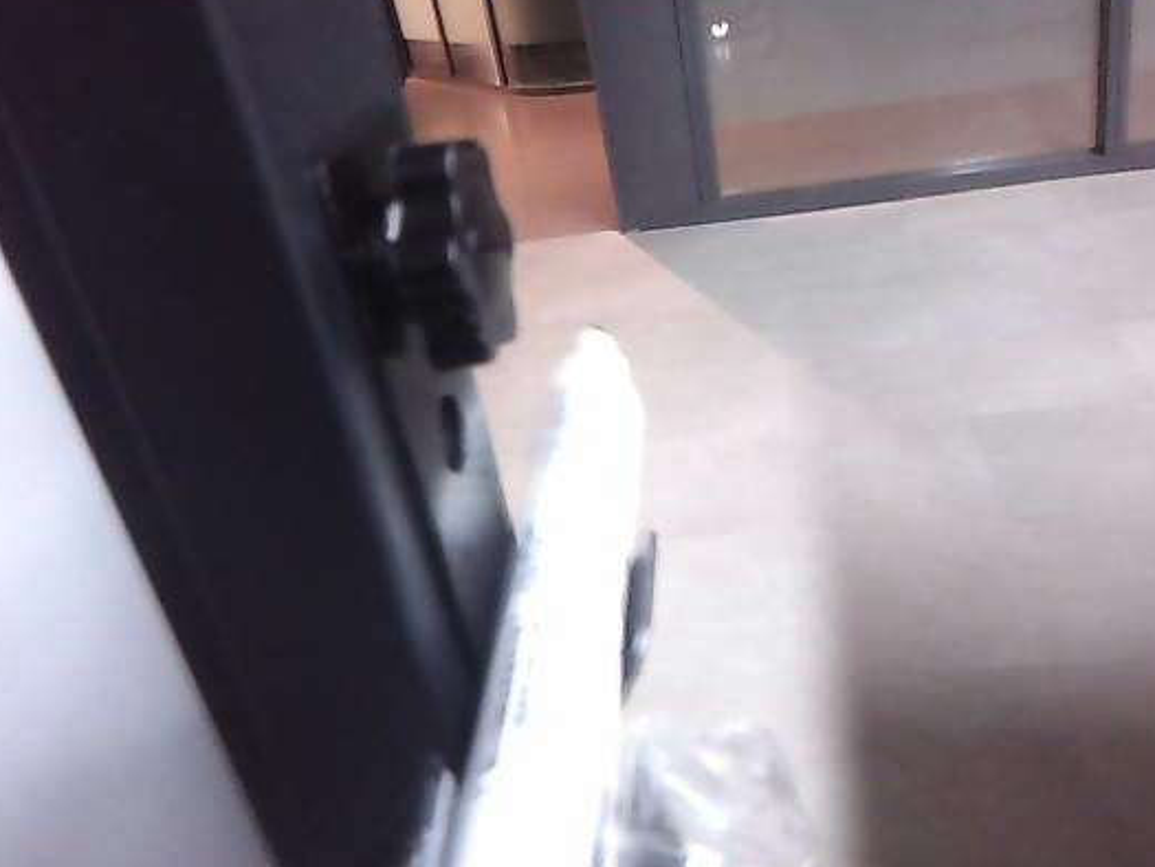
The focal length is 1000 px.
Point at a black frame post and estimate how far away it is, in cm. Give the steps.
Location: (201, 416)
Opposite edges: (81, 423), (509, 232)
Size in pixels = √((509 - 81)² + (423 - 232)²) = 469 px
Physical size ≈ 4.5 cm
Depth = focal length × physical size / size in pixels = 1000 × 4.5 / 469 = 9.6 cm
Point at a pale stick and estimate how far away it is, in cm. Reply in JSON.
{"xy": [570, 615], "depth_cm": 11.0}
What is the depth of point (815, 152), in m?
2.427
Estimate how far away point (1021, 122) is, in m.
2.370
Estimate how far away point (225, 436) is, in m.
0.093
